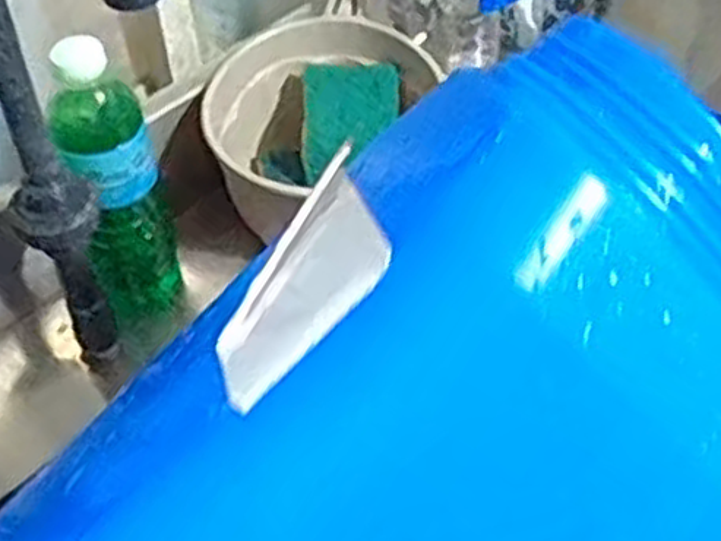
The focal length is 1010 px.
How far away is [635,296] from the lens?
0.319 m

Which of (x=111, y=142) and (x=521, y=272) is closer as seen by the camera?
(x=521, y=272)

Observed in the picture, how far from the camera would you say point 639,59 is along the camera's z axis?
1.092 ft

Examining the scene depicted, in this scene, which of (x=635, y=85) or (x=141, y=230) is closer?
(x=635, y=85)

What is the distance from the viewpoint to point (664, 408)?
12.81 inches

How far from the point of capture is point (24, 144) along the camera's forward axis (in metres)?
0.541

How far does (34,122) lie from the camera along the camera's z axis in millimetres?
535

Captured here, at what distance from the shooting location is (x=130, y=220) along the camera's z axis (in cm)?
65.6

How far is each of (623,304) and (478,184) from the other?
0.058 metres

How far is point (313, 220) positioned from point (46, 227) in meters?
0.240

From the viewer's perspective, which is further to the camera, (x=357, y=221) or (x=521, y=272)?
(x=357, y=221)

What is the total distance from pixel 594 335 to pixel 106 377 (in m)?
0.450

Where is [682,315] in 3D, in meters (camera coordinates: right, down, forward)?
(0.102, 0.014, 0.329)

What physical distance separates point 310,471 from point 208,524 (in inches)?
1.53

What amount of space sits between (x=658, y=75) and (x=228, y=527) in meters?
0.202

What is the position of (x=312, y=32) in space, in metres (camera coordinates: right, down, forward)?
(-0.037, -0.179, 0.756)

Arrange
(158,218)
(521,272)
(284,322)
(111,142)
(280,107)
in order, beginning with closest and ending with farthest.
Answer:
(521,272), (284,322), (111,142), (158,218), (280,107)

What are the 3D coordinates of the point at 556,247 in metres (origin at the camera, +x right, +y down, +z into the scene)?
(0.059, -0.007, 0.308)

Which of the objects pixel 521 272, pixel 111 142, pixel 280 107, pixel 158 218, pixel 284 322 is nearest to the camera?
pixel 521 272

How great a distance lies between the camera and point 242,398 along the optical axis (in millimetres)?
326

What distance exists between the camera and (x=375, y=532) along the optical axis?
32.9cm

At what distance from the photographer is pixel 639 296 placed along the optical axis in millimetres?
319

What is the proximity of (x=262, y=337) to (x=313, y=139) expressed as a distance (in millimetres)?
409
